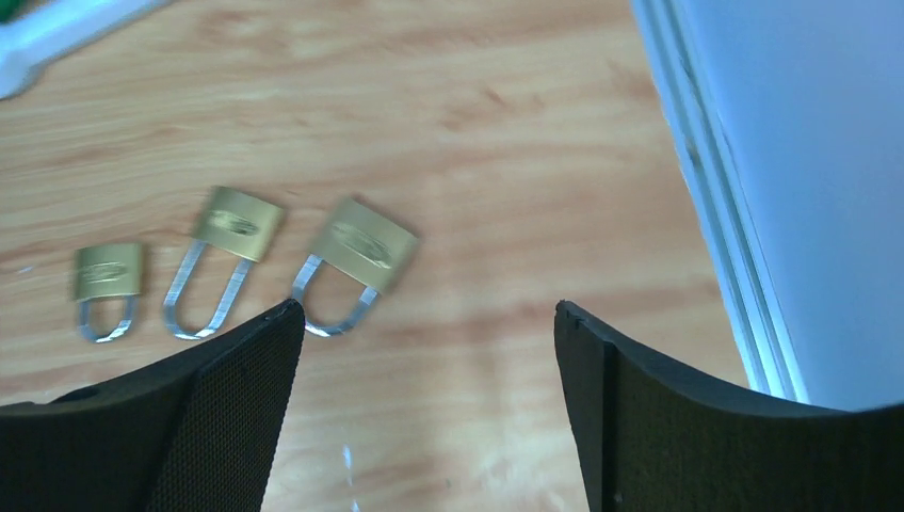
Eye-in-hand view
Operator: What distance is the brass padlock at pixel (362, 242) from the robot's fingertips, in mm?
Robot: About 198 millimeters.
